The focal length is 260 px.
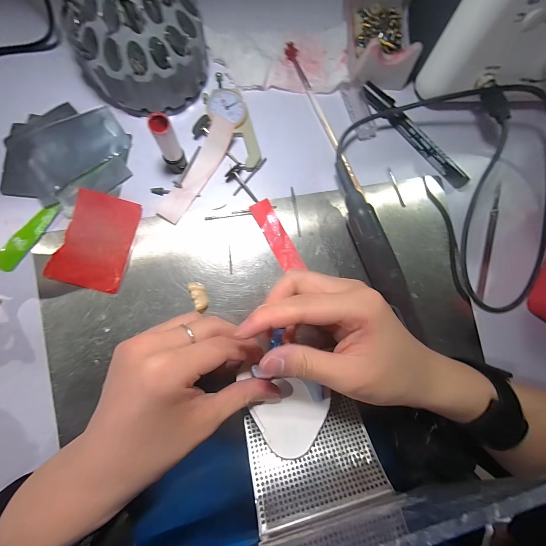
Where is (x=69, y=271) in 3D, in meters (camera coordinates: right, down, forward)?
(-0.175, -0.001, 0.222)

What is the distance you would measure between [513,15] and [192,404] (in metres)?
0.374

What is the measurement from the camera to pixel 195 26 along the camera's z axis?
0.206 metres

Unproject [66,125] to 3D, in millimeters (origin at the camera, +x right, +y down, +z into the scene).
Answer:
(-184, -132, 230)

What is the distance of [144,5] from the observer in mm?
178

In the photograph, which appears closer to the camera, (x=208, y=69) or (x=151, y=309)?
(x=151, y=309)

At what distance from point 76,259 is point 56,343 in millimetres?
71

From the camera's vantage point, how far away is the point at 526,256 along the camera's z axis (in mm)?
287

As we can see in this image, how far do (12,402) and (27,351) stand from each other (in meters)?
0.041

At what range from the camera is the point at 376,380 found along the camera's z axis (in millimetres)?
166

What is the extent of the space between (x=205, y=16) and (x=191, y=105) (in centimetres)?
9.0

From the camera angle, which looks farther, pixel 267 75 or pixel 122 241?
pixel 267 75

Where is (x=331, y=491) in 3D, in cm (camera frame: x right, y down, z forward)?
(4.2, 15.9, 18.7)

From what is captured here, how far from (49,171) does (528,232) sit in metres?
0.484

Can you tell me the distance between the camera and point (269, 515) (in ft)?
0.587

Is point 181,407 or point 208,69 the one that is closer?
point 181,407

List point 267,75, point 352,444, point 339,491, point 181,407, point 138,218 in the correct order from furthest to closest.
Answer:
point 267,75 → point 138,218 → point 352,444 → point 339,491 → point 181,407

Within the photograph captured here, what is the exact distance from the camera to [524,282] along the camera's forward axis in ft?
0.929

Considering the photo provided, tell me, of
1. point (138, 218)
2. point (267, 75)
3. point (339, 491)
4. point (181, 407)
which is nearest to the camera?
point (181, 407)

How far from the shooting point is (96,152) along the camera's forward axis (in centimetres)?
23.0

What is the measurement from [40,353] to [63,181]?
0.484 feet

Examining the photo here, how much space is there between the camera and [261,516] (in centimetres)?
17.8

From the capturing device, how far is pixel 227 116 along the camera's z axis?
242 millimetres
